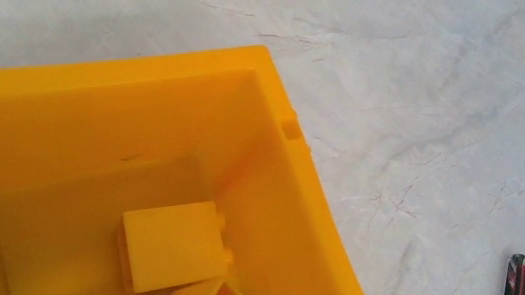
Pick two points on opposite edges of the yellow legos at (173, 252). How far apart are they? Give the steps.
True span ~ 3.1 cm
Edge pixels: (165, 207), (179, 285)
Apparent span = sqrt((179 - 165)**2 + (285 - 207)**2) = 79 px
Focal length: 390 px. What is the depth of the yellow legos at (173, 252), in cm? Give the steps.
Distance from the camera = focal length * true span / apparent span = 390 * 3.1 / 79 = 15.3 cm
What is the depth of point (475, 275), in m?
0.239
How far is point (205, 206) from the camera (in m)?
0.164
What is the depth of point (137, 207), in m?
0.186
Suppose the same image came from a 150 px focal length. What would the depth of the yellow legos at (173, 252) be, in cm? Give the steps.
Distance from the camera = focal length * true span / apparent span = 150 * 3.1 / 79 = 5.9 cm
